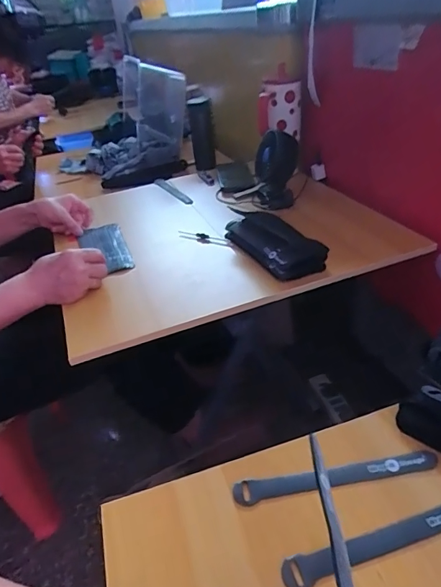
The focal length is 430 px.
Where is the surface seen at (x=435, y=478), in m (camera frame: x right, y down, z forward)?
(0.208, 0.179, 0.414)

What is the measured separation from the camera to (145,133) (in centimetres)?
161.2

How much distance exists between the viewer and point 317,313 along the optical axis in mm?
1158

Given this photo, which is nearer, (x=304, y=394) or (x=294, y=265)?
(x=294, y=265)

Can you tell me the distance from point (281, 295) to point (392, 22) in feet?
2.201

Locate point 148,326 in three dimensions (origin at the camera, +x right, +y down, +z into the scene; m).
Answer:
(-0.101, 0.046, 0.599)

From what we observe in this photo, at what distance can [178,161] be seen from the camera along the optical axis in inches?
56.35

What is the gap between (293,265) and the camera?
0.666 metres

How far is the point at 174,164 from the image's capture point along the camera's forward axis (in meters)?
1.428

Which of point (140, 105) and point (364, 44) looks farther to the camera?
point (140, 105)

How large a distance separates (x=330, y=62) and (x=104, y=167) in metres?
0.897

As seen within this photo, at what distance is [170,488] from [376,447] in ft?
0.716

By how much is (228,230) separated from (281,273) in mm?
183

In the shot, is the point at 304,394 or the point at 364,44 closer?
the point at 364,44

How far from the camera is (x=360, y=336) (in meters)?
1.153

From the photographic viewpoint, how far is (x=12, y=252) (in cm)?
99.0

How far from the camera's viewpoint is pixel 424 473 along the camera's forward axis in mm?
419

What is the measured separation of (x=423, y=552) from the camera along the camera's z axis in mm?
361

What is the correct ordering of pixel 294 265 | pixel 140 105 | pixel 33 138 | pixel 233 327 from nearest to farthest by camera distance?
pixel 294 265 → pixel 233 327 → pixel 33 138 → pixel 140 105

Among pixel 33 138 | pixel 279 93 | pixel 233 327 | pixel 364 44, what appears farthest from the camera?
pixel 33 138

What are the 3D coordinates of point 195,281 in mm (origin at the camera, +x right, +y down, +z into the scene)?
(-39, -19, 687)

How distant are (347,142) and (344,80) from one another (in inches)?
6.46

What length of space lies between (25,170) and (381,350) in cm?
153.3
